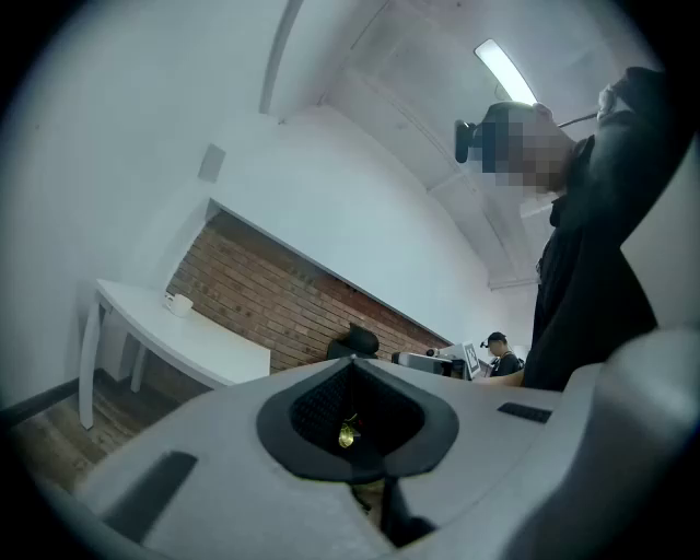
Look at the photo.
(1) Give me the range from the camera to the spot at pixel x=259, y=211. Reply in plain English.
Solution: It's roughly 978 millimetres from the lens.
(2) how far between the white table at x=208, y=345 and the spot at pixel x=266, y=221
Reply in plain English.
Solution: Roughly 797 millimetres.
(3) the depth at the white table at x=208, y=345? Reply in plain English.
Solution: The depth is 587 millimetres.
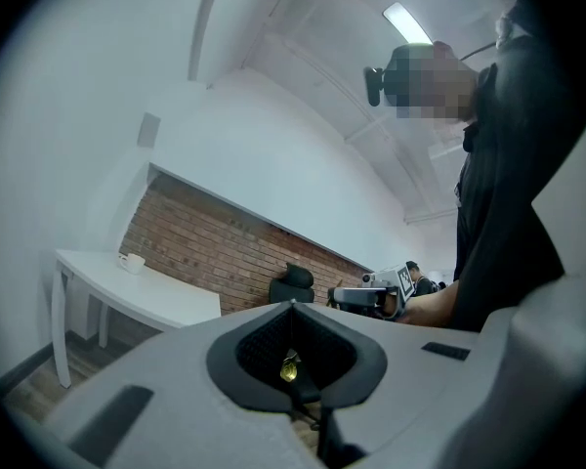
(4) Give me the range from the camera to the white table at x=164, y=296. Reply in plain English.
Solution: It's roughly 567 millimetres from the lens.
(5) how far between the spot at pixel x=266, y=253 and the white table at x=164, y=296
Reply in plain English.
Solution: Roughly 826 millimetres.
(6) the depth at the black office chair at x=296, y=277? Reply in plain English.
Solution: The depth is 1202 millimetres.
